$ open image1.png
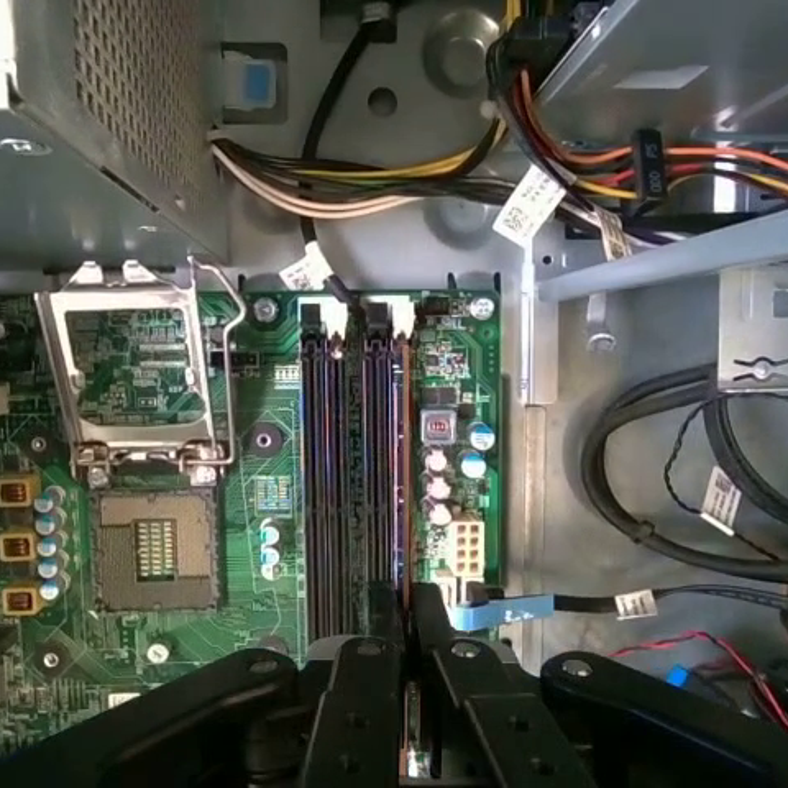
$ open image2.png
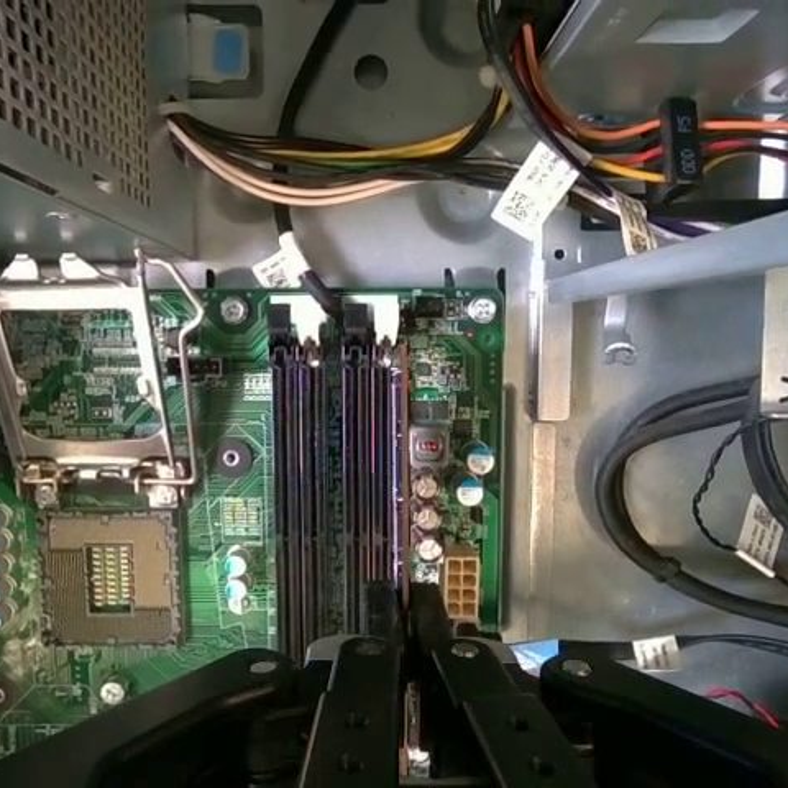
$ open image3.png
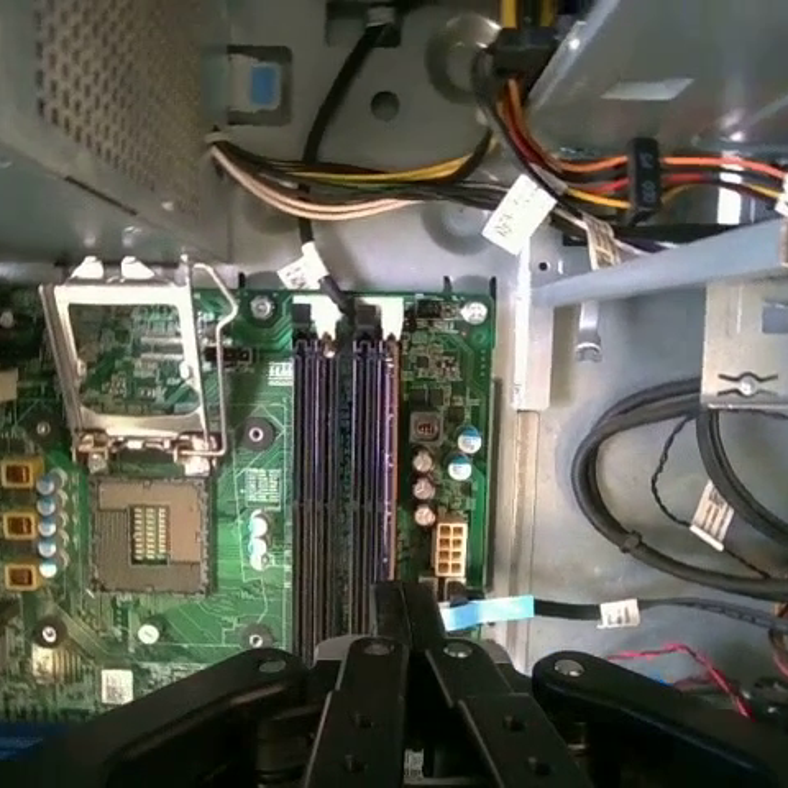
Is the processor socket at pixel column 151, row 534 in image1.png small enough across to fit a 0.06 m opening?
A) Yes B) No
A
